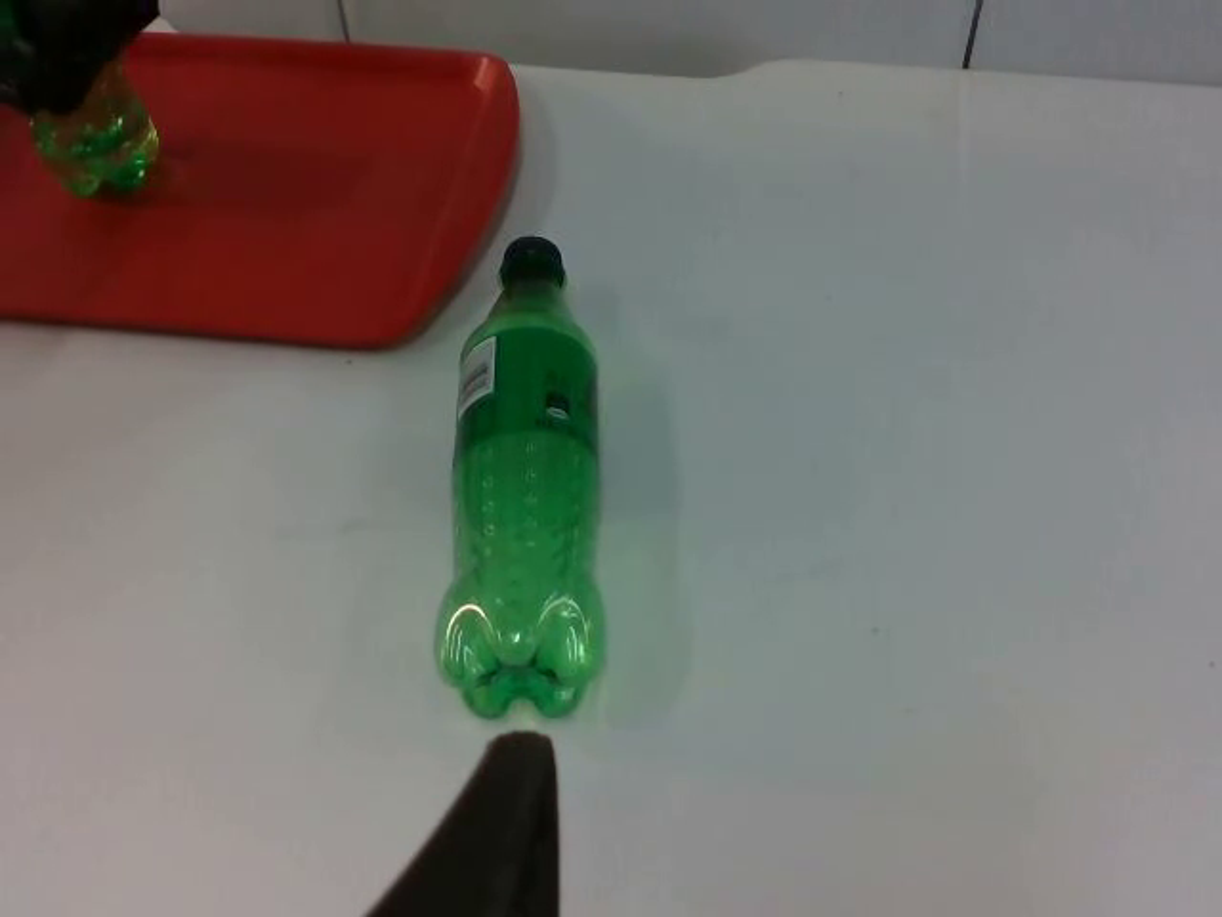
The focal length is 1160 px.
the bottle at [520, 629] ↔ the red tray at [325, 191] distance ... 13.5 inches
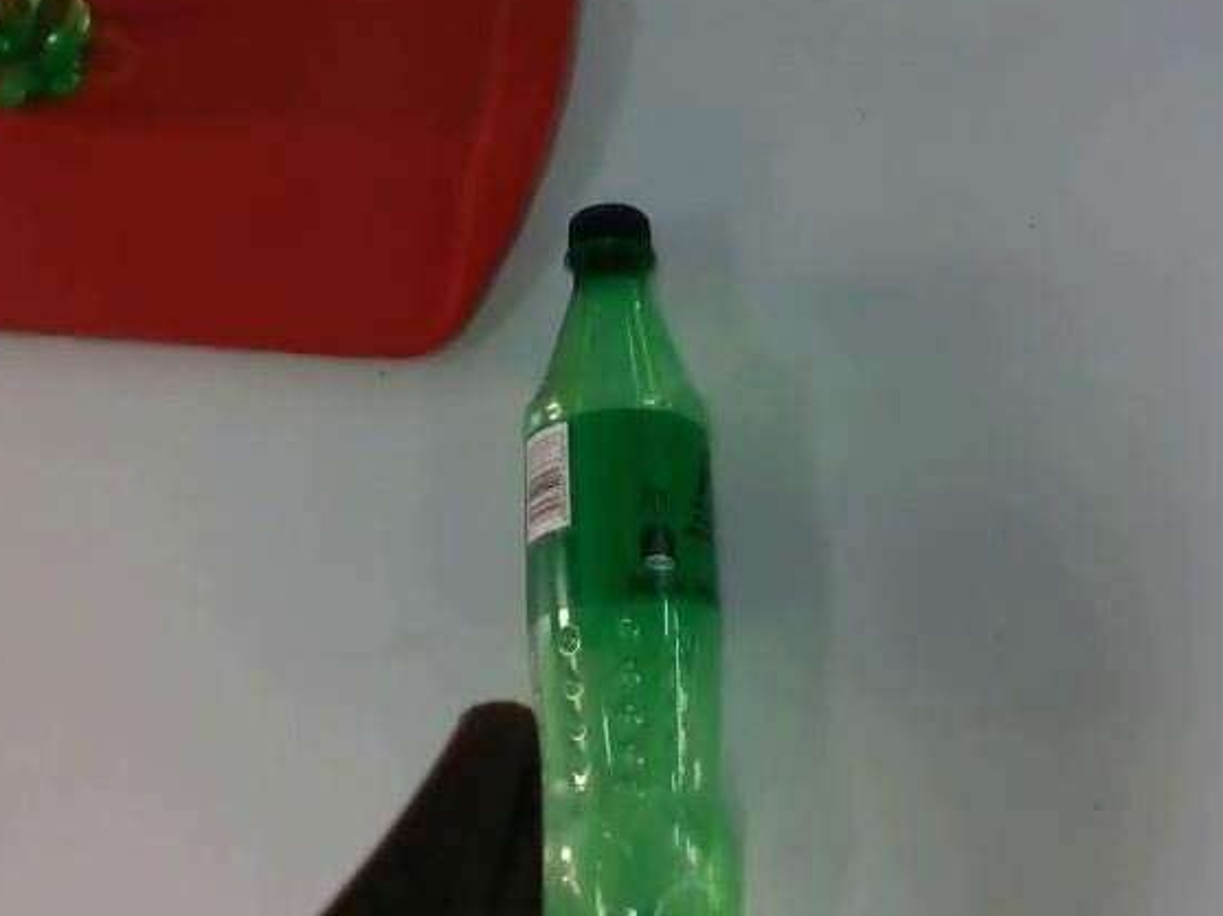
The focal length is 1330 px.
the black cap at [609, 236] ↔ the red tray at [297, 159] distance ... 6.1 inches
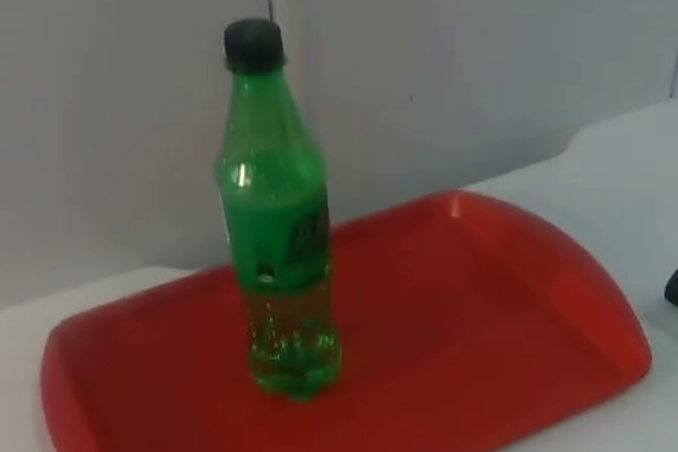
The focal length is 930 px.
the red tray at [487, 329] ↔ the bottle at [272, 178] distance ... 8.8 inches
